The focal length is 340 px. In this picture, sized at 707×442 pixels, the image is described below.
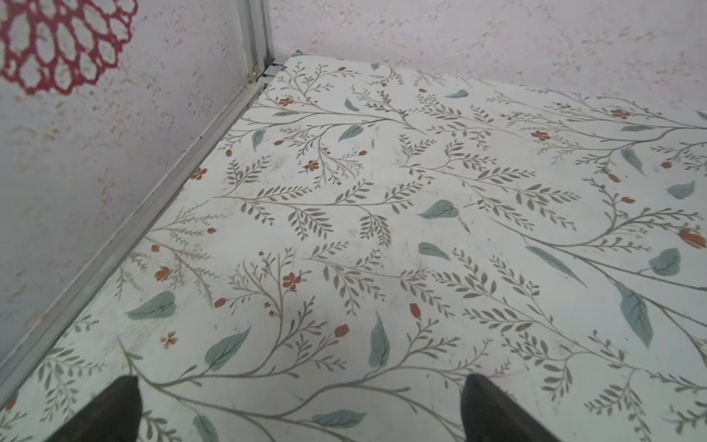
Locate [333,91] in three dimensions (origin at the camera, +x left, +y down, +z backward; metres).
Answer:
(0.026, -0.141, -0.380)

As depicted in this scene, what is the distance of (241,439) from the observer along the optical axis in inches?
7.07

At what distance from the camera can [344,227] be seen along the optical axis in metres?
0.27

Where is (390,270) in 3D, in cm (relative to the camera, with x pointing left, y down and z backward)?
(-2.3, 3.2, -24.4)

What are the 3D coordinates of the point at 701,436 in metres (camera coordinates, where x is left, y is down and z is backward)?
(-0.170, 0.099, -0.197)

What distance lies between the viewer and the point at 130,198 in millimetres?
306

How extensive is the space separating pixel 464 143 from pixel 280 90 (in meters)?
0.21

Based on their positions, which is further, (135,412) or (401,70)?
(401,70)

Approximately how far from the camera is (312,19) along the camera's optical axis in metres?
0.44

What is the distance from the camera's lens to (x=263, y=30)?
437 millimetres

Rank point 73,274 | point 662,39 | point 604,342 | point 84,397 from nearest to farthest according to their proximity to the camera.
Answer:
point 84,397 < point 604,342 < point 73,274 < point 662,39

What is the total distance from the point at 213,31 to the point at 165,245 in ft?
0.84

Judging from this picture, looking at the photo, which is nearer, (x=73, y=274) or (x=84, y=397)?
(x=84, y=397)

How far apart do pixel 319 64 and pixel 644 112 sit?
34.0 centimetres

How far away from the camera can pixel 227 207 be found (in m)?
0.27

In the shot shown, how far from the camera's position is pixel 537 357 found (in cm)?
21.5

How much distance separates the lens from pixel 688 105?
39.9cm

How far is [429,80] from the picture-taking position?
39.6cm

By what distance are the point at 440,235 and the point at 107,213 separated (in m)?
0.29

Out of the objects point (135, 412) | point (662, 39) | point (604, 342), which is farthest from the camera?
point (662, 39)

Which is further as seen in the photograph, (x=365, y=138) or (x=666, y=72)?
(x=666, y=72)

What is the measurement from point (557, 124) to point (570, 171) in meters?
0.06

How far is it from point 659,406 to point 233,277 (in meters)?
0.25
